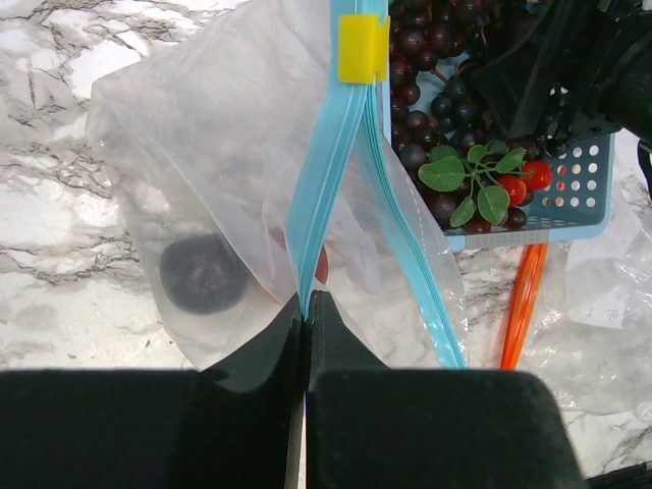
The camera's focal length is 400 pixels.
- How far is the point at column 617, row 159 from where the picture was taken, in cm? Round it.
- 44 cm
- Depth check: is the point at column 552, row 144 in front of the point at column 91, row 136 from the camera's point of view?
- No
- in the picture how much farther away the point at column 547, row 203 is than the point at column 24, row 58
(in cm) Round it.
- 10 cm
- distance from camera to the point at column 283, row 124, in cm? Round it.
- 32 cm
